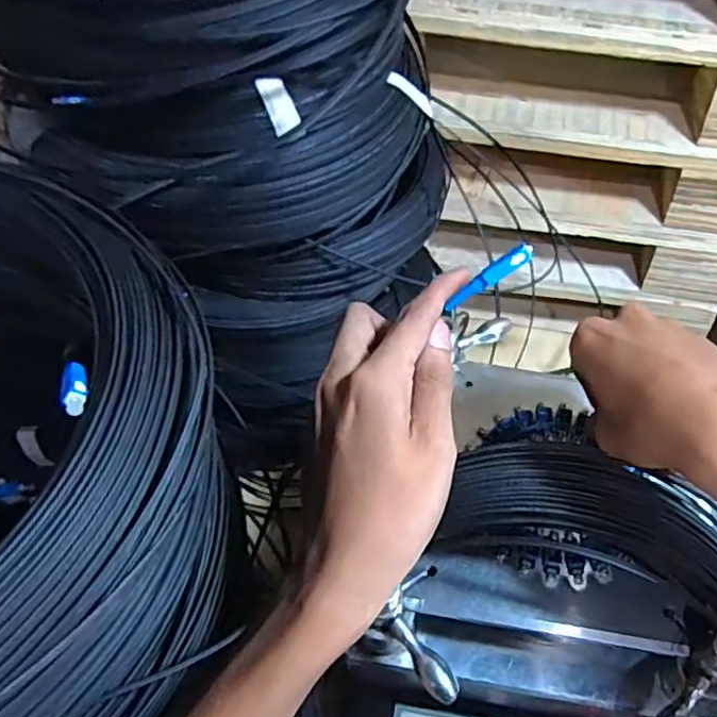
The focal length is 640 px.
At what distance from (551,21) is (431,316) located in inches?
19.25

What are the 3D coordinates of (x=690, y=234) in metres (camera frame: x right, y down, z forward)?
(0.430, -0.161, 0.768)

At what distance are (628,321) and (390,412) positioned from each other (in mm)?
129

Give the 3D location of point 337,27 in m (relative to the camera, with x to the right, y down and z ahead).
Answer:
(-0.009, -0.222, 0.453)

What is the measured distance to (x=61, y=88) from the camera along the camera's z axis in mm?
465

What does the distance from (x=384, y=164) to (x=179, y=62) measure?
0.158m

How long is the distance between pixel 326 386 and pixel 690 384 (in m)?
0.165

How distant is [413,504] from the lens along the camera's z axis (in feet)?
0.932

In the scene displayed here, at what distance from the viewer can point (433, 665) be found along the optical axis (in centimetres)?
31.4

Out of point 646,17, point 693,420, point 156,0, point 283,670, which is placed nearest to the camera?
point 693,420

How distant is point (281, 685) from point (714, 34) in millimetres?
689

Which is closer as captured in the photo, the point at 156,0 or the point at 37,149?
the point at 156,0

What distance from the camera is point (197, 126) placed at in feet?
1.544

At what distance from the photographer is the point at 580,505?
1.023 ft

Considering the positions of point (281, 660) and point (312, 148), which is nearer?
point (281, 660)

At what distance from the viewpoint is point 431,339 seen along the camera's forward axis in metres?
0.323

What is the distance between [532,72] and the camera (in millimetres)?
744

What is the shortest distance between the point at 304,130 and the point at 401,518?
31.5 centimetres

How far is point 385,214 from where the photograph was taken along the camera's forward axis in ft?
1.847

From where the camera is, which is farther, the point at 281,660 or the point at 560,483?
the point at 560,483

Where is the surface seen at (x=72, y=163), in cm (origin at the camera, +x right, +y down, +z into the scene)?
(-19.9, -14.0, 52.1)

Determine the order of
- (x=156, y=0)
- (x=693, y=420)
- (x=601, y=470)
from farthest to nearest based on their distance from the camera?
(x=156, y=0) → (x=601, y=470) → (x=693, y=420)

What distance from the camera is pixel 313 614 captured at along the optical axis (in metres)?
0.279
